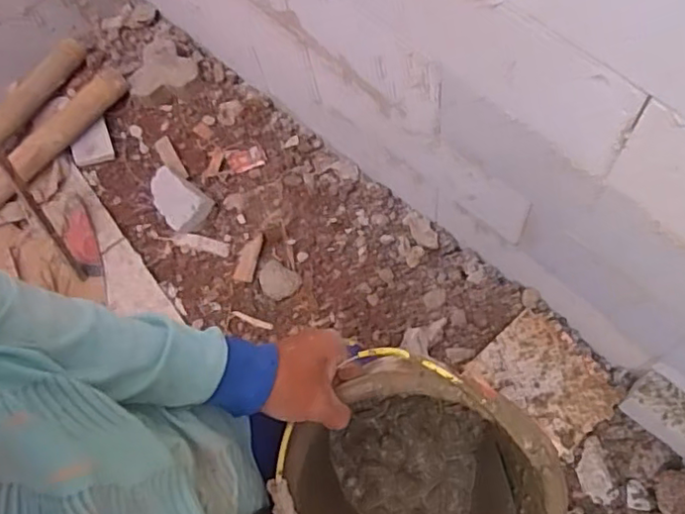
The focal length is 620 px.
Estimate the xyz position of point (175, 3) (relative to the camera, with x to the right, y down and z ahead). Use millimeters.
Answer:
(-396, -621, 1675)

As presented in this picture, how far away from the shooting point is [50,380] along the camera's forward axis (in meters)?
0.41

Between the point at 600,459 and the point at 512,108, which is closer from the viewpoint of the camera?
the point at 512,108

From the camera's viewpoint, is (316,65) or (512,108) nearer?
(512,108)

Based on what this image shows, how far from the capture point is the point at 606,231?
96.0cm

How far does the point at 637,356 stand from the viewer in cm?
114.3

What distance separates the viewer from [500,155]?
3.419 ft

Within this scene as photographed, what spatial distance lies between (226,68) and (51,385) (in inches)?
56.49

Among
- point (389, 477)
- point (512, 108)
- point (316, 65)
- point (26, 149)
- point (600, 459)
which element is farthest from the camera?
point (26, 149)

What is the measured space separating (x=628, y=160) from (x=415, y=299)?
68.6 centimetres

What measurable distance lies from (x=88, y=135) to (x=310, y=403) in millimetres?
1379

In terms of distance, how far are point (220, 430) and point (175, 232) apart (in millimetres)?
1110

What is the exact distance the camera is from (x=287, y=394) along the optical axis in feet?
1.64

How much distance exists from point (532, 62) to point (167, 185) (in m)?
1.03

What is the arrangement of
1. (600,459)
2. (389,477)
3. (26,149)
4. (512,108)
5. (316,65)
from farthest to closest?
(26,149), (316,65), (600,459), (512,108), (389,477)

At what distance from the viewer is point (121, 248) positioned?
61.67 inches

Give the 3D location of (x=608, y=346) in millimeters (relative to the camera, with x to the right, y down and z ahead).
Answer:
(565, 189, 1221)

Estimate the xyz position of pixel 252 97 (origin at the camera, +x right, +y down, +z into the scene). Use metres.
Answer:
(-0.215, -0.404, 1.688)

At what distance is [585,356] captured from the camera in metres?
1.27

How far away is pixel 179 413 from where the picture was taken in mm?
489

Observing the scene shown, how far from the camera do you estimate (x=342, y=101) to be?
139.1 centimetres

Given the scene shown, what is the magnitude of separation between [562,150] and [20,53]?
1.40m
